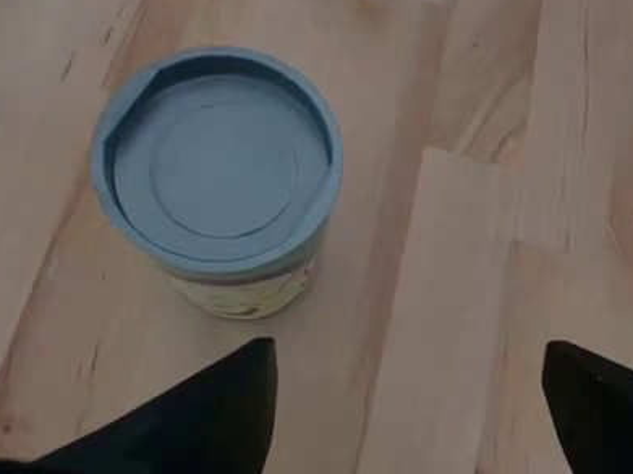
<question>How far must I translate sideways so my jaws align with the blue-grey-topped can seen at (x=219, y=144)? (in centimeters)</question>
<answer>5.4 centimeters left</answer>
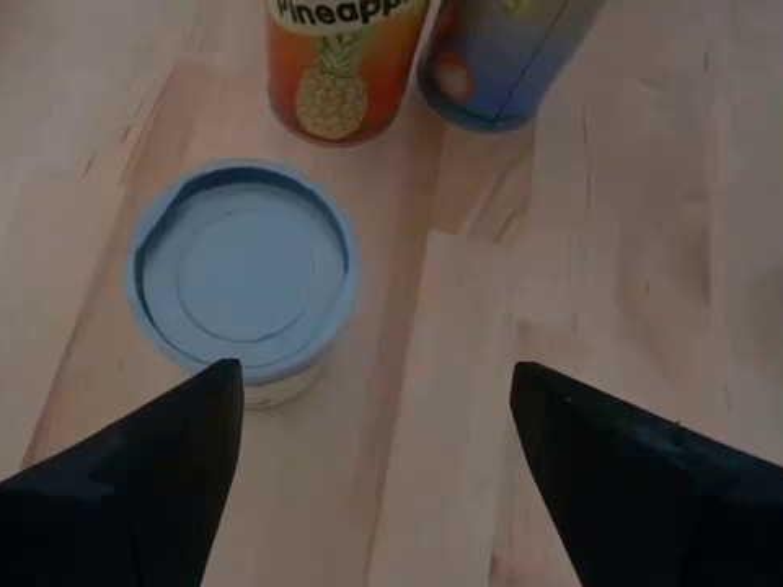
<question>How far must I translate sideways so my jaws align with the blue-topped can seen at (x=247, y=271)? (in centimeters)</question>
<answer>3.8 centimeters left</answer>
